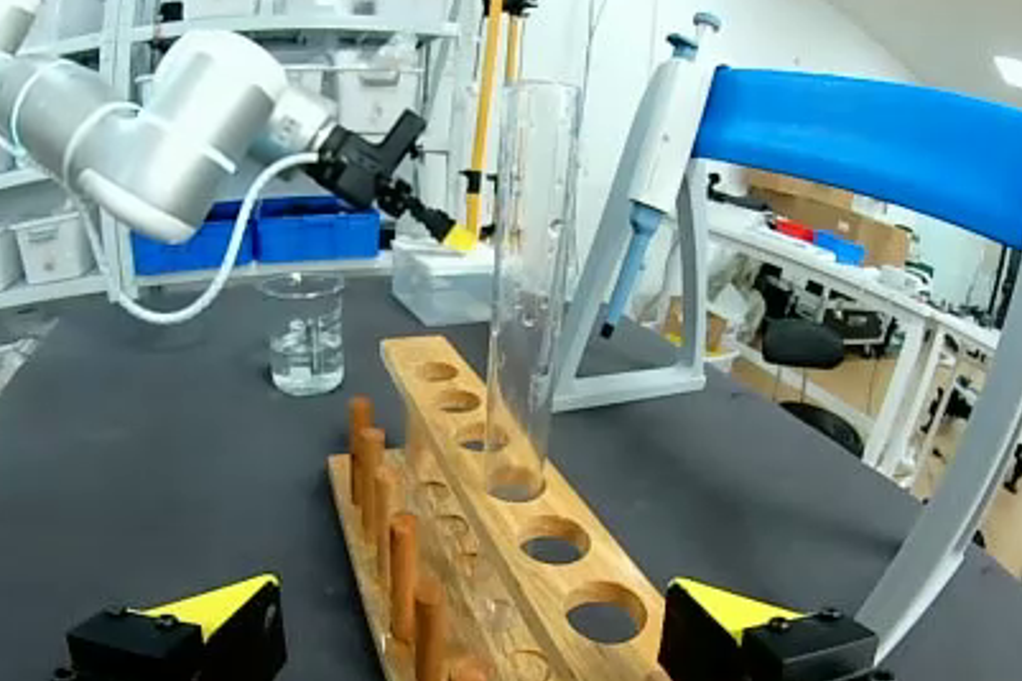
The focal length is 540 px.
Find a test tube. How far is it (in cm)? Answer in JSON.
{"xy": [544, 108], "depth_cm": 12.3}
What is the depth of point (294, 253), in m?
1.637
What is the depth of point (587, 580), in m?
0.139
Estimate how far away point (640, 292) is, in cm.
294.1
